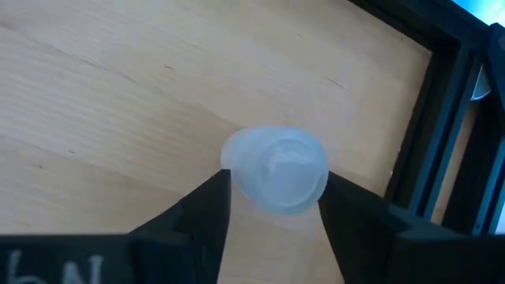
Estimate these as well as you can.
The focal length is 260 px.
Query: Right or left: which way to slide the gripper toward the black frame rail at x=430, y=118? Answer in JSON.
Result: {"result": "right"}
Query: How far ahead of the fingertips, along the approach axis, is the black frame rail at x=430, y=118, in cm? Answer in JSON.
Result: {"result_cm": 6.5}
